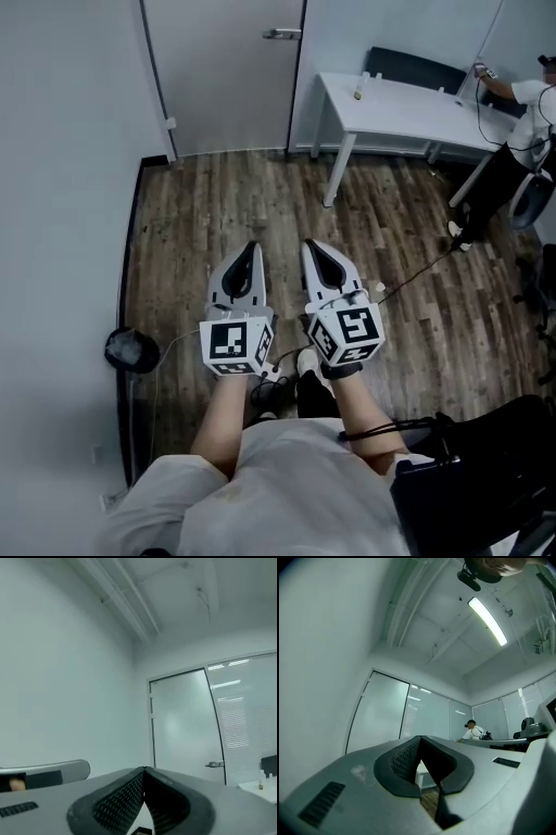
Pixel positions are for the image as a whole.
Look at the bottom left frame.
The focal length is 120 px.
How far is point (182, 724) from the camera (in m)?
1.611
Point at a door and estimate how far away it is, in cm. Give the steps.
Pixel: (187, 725)
Endpoints: (152, 733), (217, 725)
Size in the image = √((217 - 152)² + (733 - 725)²) = 65 px
True size ≈ 90.4 cm
Depth = focal length · true size / size in the image = 120 · 90.4 / 65 = 166.9 cm
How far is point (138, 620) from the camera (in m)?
1.889
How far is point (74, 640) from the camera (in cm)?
107.7
